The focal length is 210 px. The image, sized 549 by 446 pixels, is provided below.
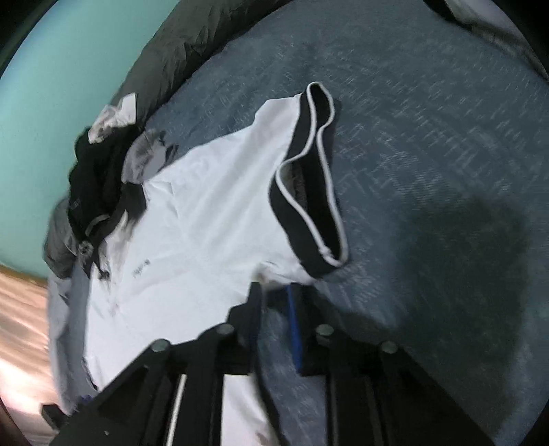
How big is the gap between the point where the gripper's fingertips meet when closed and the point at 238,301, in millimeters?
24

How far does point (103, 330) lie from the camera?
0.882ft

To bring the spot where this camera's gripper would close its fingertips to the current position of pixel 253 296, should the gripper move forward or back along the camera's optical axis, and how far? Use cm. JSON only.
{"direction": "back", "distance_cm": 2.6}

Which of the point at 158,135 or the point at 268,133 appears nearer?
the point at 268,133

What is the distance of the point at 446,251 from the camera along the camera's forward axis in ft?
0.245

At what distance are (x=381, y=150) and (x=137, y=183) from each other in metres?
0.404

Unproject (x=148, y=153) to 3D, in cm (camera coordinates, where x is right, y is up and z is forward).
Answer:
(-24.8, 16.4, 34.0)

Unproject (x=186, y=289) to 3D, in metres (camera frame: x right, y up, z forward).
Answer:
(-0.070, -0.042, 0.155)

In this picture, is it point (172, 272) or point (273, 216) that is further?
point (172, 272)

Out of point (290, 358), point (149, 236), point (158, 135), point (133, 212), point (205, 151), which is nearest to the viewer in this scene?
point (290, 358)

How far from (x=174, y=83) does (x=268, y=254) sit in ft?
2.192

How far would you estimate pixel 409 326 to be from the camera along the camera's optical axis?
77 mm

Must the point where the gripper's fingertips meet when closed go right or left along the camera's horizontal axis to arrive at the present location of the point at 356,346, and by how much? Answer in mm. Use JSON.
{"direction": "right", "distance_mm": 29}

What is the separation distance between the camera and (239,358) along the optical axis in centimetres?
6.8

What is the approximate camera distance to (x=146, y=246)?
8.81 inches

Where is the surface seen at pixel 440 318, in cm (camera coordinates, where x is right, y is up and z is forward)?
(7.5, -3.7, 6.8)

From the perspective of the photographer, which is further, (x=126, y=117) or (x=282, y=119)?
(x=126, y=117)

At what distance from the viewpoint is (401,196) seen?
9.5 cm

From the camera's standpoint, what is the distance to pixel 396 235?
0.093 metres

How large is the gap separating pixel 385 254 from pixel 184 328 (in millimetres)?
152

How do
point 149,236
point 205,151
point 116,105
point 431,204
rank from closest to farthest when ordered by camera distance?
point 431,204, point 205,151, point 149,236, point 116,105

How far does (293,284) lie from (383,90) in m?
0.152

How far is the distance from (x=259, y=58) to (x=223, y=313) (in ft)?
1.175

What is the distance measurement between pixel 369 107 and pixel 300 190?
0.083 metres

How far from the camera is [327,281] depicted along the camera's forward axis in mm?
108

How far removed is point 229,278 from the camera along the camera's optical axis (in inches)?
5.42

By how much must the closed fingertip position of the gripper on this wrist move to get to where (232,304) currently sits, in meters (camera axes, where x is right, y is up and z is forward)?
(-0.028, -0.007, 0.001)
